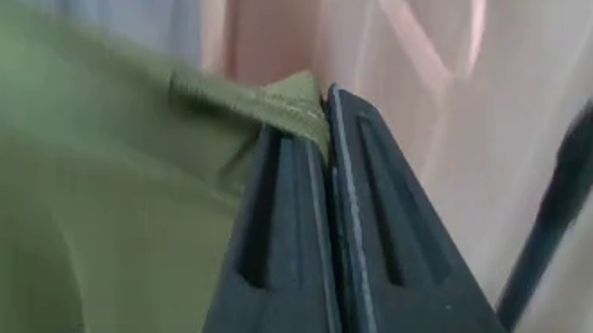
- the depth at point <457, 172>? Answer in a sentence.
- The distance from the camera to point <457, 172> is 686 mm.
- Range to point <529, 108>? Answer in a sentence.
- The camera sees point <529, 108> at a depth of 607 mm.
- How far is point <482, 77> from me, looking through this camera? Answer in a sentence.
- Seen from the camera, point <482, 77> lies at a depth of 609 mm.
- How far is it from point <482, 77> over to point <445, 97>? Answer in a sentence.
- Point <482, 77> and point <445, 97> are 47 mm apart.
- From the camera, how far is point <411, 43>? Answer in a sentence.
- Looking through the camera, point <411, 43> is about 619 mm away.
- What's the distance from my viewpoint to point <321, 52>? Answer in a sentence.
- Measured from the camera, point <321, 52> is 668 mm away.
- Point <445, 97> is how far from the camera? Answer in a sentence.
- Point <445, 97> lies at roughly 638 mm from the camera.
